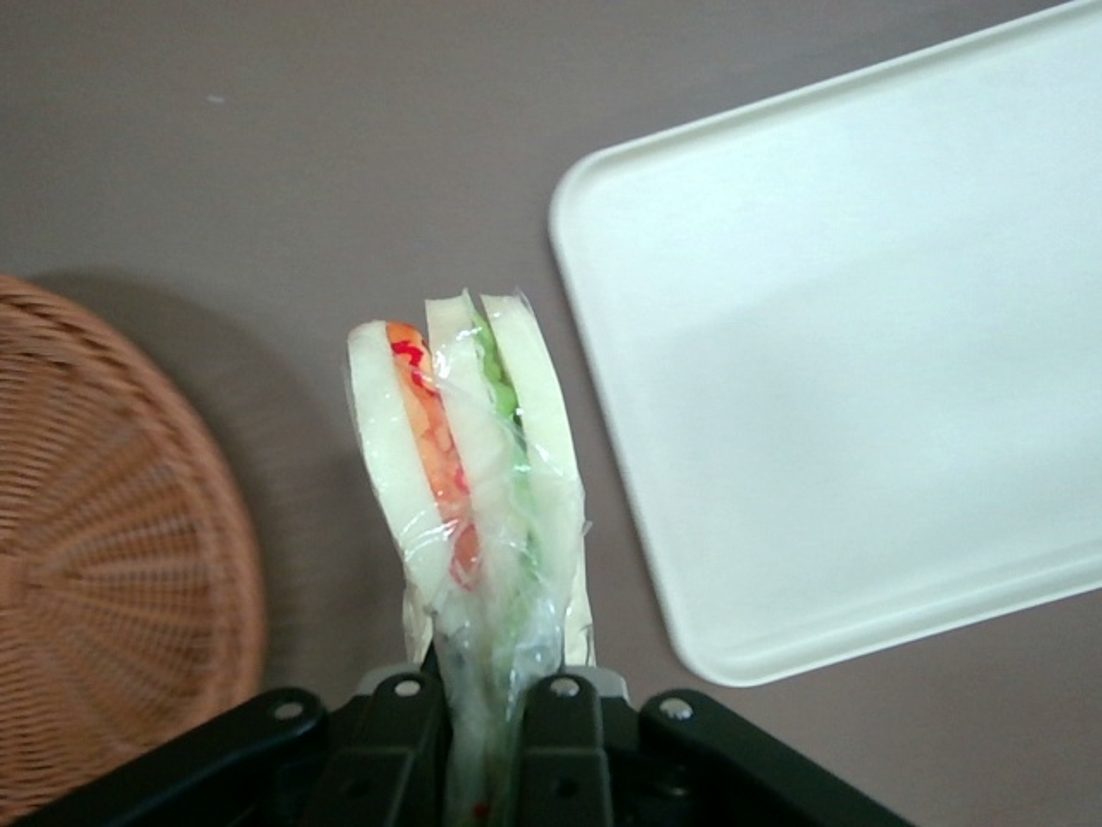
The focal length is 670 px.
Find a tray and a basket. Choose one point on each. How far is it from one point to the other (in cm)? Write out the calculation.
Tray: at (861, 347), depth ≈ 32.0 cm
Basket: at (105, 550), depth ≈ 32.0 cm
Difference in the image plane ≈ 37.7 cm
Depth difference = 32.0 - 32.0 = 0.0 cm
Straight-line distance = sqrt(difference in the image plane^2 + depth difference^2) = sqrt(37.7^2 + 0.0^2) = 37.7 cm
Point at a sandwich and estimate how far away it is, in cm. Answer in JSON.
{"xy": [469, 481], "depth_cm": 14.5}
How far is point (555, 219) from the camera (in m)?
0.31
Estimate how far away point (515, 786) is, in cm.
9.1
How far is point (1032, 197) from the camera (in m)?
0.32
